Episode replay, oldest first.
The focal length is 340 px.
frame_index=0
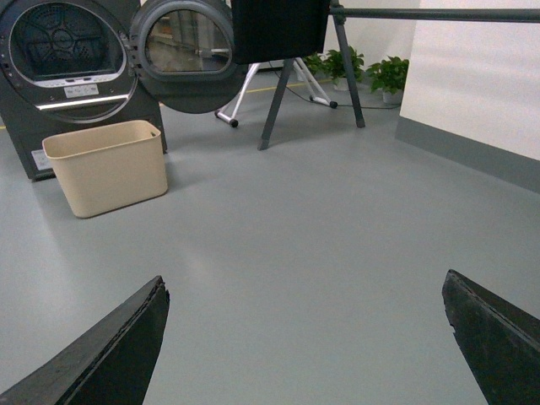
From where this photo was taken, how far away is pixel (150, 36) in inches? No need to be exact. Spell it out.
fifty-one inches
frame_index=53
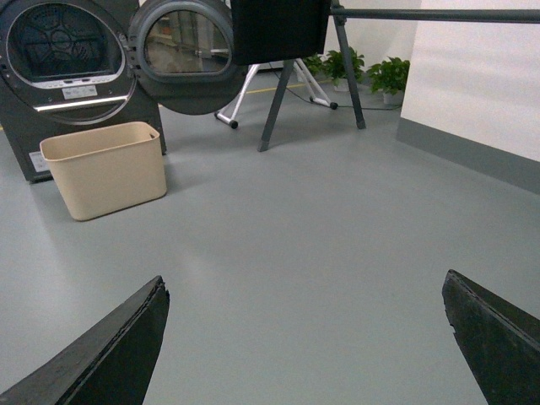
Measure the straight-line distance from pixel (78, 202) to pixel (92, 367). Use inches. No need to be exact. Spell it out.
forty-seven inches
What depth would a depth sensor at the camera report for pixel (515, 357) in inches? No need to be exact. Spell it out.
three inches
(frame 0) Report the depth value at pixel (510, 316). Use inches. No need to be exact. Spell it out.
three inches
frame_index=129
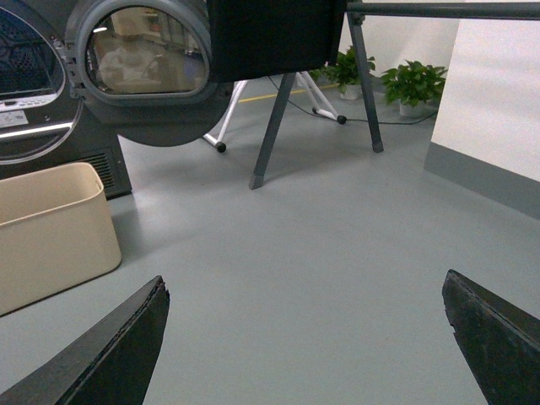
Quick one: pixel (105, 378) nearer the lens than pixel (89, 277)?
yes
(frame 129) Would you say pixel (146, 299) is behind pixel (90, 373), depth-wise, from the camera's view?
yes
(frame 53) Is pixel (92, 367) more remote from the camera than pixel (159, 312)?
no
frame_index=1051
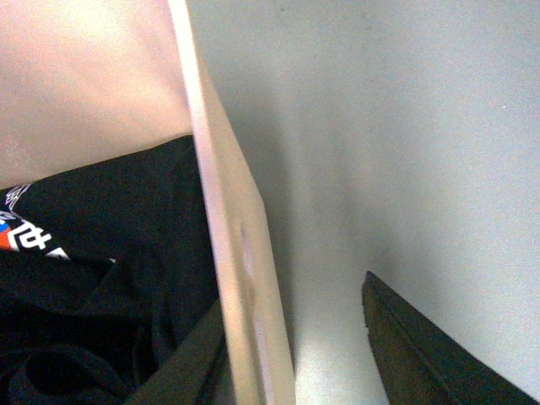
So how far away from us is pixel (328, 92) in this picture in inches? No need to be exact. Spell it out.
twelve inches
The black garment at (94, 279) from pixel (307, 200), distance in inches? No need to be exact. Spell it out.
seven inches
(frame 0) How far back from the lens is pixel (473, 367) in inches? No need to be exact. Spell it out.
three inches
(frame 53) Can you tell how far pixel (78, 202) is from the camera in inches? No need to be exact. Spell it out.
forty-three inches
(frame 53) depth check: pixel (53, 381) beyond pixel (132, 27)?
no
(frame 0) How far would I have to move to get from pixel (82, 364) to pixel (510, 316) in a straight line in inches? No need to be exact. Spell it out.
four inches
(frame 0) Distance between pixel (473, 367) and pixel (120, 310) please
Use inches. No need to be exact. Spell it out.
four inches
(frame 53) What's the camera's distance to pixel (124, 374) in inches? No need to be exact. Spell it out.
three inches
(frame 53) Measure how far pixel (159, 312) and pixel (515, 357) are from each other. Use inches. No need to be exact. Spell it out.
three inches
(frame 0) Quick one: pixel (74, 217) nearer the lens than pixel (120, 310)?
no
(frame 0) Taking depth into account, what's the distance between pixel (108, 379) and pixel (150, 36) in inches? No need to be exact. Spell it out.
fifty-nine inches
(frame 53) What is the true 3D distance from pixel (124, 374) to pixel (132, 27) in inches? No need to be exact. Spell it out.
fifty-seven inches
